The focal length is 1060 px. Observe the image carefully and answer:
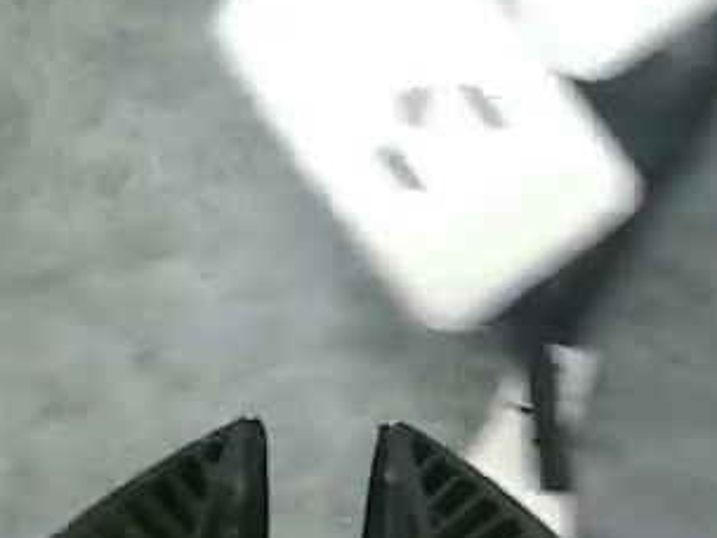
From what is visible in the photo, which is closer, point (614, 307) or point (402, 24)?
point (402, 24)

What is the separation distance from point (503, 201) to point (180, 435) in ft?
0.205

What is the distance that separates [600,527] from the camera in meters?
0.162

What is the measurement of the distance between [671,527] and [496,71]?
0.078 m

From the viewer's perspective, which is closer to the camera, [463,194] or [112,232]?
[463,194]

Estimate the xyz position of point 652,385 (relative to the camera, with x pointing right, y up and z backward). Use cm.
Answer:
(4.4, -1.7, -15.8)

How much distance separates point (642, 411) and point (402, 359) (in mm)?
37

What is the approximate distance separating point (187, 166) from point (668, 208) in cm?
7.0

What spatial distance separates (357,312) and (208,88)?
0.039 metres

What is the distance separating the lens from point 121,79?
15.0 centimetres

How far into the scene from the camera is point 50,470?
159 mm

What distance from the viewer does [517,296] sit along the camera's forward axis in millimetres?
155

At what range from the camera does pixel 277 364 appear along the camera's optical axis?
15.7 cm

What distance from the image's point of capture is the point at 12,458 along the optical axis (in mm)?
159

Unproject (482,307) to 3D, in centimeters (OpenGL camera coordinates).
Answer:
(1.5, -0.5, -13.2)

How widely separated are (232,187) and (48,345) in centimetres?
3.6

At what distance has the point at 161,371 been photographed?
0.515 feet

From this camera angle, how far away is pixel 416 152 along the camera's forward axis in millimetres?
130

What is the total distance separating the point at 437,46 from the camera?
0.129 metres

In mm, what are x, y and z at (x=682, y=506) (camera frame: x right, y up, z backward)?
(49, -36, -161)

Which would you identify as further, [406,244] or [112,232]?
[112,232]
